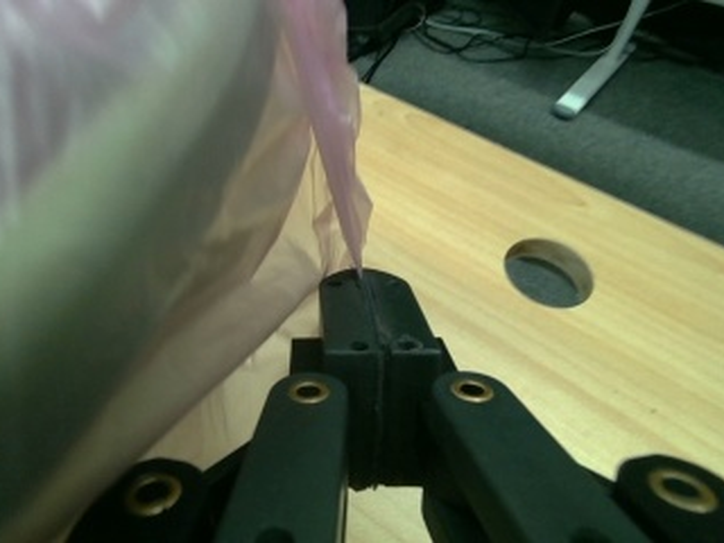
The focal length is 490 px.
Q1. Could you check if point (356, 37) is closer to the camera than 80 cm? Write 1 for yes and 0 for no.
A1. 0

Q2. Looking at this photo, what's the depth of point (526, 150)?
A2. Roughly 138 cm

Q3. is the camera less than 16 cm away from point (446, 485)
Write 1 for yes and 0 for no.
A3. 1

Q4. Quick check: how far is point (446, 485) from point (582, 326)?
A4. Roughly 23 cm

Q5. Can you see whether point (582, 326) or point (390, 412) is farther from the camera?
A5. Point (582, 326)

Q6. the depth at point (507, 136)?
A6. Roughly 141 cm

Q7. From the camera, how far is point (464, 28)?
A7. Roughly 173 cm

